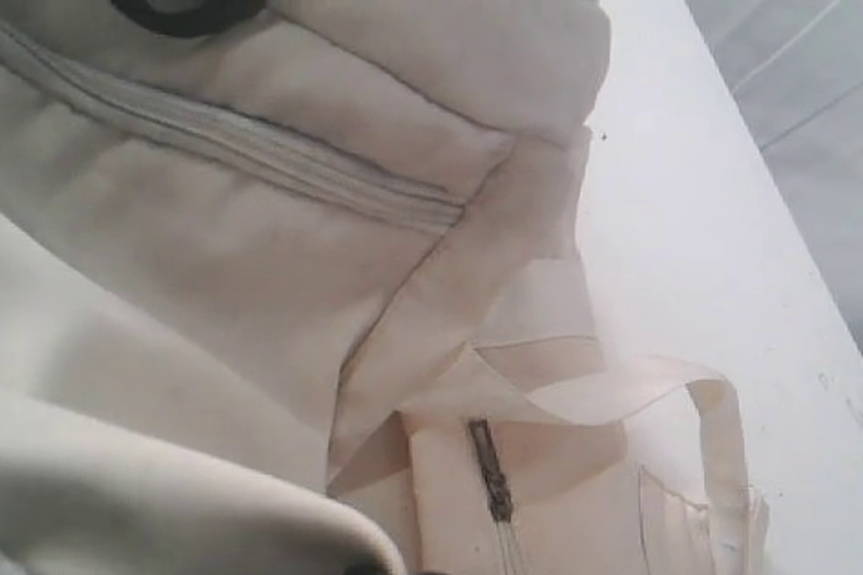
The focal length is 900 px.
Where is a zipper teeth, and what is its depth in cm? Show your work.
Pixel: (283, 156)
Edges: (194, 153), (213, 105)
Size in pixels = √((213 − 194)² + (153 − 105)²) = 52 px
True size ≈ 1.4 cm
Distance from the camera = focal length × true size ÷ size in pixels = 900 × 1.4 ÷ 52 = 24.2 cm
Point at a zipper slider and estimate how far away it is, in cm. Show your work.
Pixel: (478, 428)
Edges: (478, 420), (506, 522)
Size in pixels = √((506 − 478)² + (522 − 420)²) = 106 px
True size ≈ 4.0 cm
Distance from the camera = focal length × true size ÷ size in pixels = 900 × 4.0 ÷ 106 = 34.0 cm
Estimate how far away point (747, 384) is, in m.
0.458
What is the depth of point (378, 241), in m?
0.287
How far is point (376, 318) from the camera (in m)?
0.305
